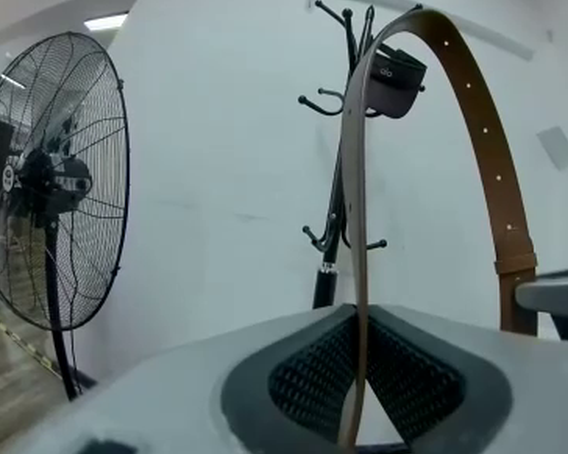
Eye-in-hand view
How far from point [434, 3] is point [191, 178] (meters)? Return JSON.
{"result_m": 1.400}
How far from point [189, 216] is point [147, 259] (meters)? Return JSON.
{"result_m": 0.245}
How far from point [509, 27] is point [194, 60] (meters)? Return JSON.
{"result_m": 1.682}
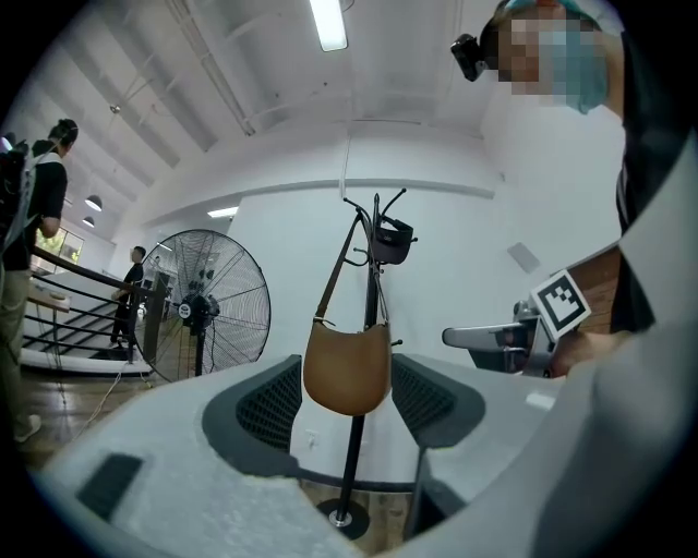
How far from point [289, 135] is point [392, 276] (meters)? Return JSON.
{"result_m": 2.144}
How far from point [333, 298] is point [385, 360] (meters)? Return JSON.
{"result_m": 0.607}
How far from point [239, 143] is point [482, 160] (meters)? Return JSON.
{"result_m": 3.212}
